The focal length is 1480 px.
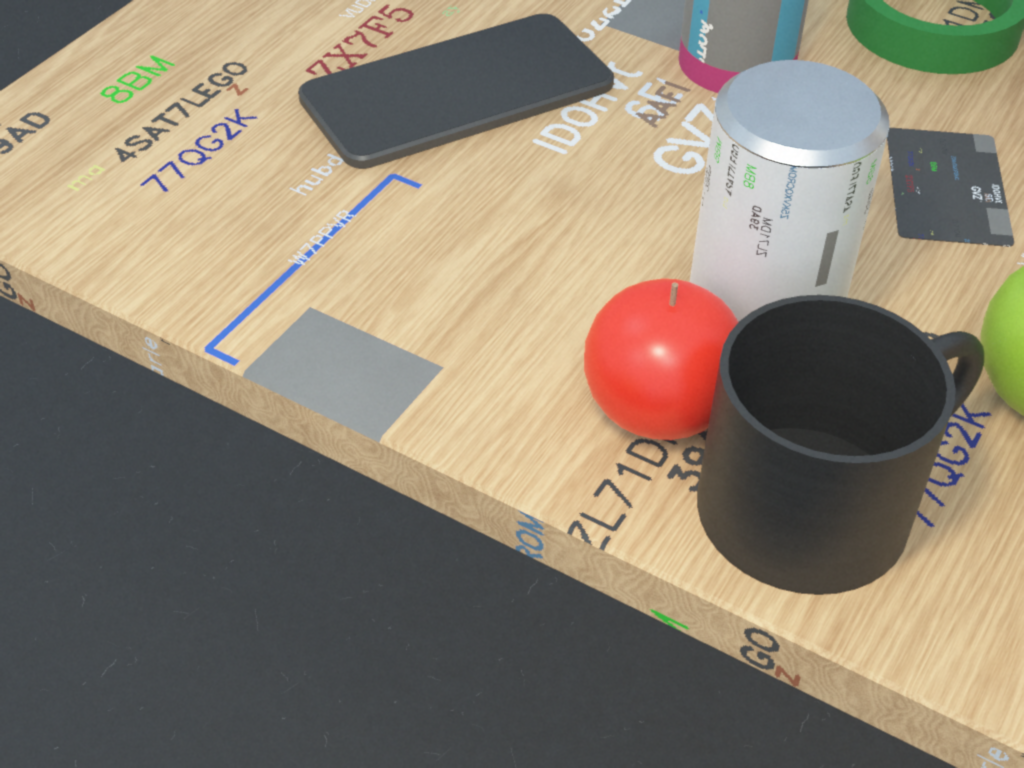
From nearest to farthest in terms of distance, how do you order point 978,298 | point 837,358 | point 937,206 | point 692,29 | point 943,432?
point 943,432
point 837,358
point 978,298
point 937,206
point 692,29

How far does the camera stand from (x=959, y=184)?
72.3cm

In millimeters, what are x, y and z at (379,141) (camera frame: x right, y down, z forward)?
(-65, -119, 726)

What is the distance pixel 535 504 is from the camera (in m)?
0.581

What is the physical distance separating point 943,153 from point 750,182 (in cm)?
22.7

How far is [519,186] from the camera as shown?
0.717 meters

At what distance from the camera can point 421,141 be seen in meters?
0.729

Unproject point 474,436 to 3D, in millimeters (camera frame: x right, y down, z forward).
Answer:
(-15, 21, 605)

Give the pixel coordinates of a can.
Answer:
(787, 183)

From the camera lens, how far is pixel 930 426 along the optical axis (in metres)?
0.543

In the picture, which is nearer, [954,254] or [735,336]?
[735,336]

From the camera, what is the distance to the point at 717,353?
0.568m

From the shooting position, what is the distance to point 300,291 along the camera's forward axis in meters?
0.663

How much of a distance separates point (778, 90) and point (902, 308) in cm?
14.4

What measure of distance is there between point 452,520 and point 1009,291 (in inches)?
38.59

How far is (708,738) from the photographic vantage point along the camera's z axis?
4.432ft

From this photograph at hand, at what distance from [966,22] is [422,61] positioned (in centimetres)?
30.6

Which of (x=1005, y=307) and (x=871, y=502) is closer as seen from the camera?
(x=871, y=502)

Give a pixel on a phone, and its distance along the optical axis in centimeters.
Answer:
(453, 89), 75.7 centimeters
